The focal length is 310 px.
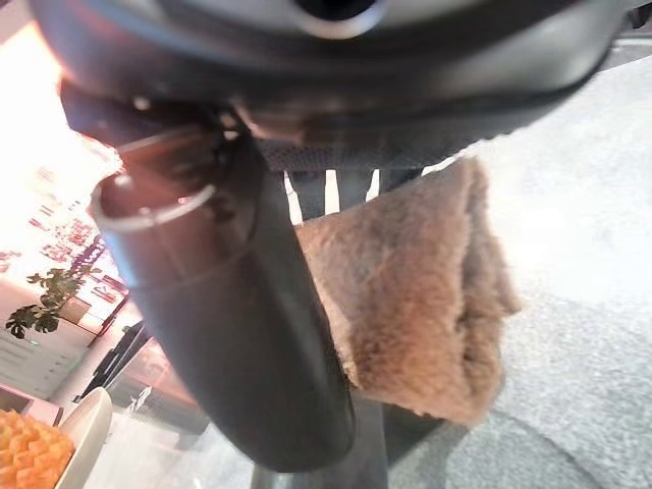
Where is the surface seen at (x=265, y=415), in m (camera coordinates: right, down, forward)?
(-0.014, 0.039, 0.074)

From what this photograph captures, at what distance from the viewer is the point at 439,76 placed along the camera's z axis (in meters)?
0.04

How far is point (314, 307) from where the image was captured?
0.240ft

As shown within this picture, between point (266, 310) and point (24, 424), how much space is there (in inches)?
18.01

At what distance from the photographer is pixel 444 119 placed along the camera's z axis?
5.2cm

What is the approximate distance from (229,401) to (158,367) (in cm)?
42.4

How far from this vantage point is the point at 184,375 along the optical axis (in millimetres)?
67

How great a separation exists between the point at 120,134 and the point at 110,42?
1.2 centimetres

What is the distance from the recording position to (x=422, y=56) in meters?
0.04

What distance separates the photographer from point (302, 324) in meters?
0.07

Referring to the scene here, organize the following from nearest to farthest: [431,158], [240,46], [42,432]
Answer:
[240,46], [431,158], [42,432]

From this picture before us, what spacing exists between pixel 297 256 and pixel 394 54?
40mm

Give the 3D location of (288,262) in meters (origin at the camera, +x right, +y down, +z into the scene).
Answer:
(-0.007, 0.002, 0.063)

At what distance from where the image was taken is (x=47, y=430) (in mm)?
348

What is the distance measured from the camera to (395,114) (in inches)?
2.01

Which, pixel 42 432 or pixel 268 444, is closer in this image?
pixel 268 444

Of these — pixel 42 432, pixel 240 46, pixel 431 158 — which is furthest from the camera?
pixel 42 432

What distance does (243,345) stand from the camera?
6.3cm

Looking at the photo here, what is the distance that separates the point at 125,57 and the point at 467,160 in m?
0.07

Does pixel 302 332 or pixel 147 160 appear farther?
pixel 302 332

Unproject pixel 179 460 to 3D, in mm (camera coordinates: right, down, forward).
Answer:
(-132, 191, 283)

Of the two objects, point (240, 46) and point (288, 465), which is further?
point (288, 465)
